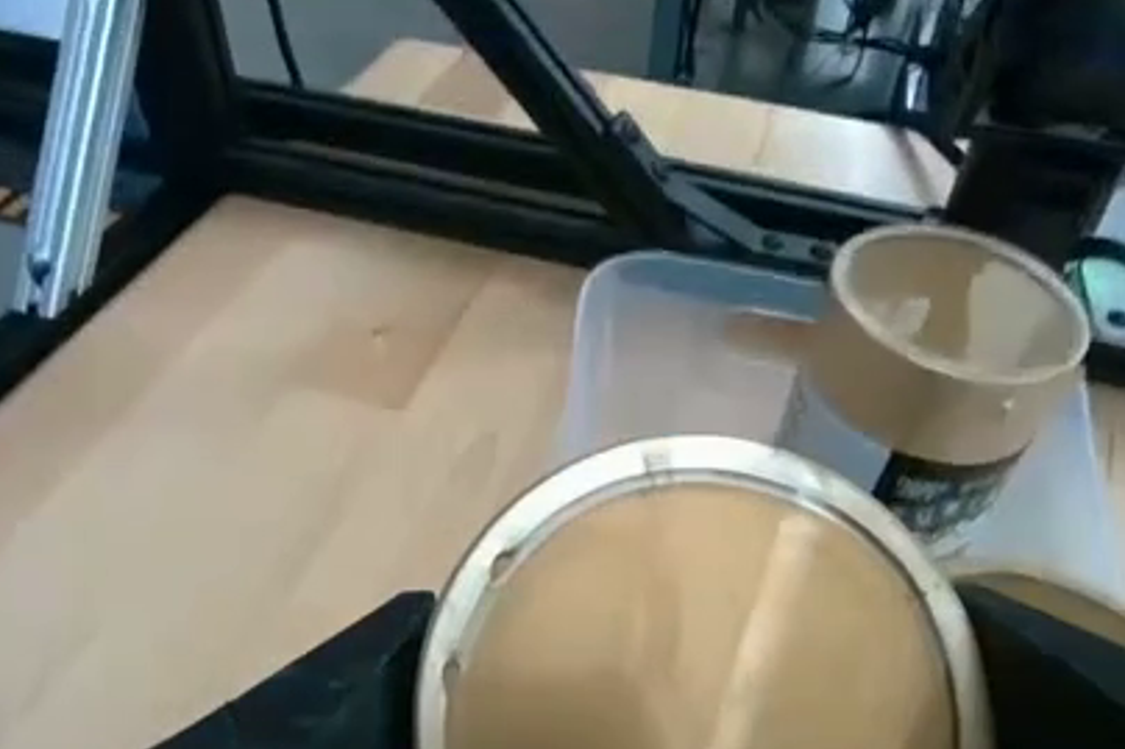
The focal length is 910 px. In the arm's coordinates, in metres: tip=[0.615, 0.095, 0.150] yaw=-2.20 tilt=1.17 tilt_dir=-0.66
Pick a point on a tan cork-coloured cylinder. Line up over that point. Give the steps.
Tan cork-coloured cylinder: at (694, 716)
Going straight down, the gripper lands at: (683, 642)
Offset right in the image ≈ -0.001 m
Offset up in the image ≈ -0.017 m
Image right, in the arm's axes = (cos(yaw), sin(yaw)) = (cos(-2.20), sin(-2.20)) = (-0.589, -0.808)
Image up, in the arm's axes = (-sin(yaw), cos(yaw)) = (0.808, -0.589)
Move = offset right × image right + offset up × image up = -0.001 × (-0.589, -0.808) + (-0.017) × (0.808, -0.589) = (-0.013, 0.011) m
New position = tip + move = (0.615, 0.095) + (-0.013, 0.011) = (0.602, 0.106) m
Distance to move = √((-0.013)² + 0.011²) = 0.017 m
Lined up already (within 0.02 m)? 0.017 < 0.02, so yes
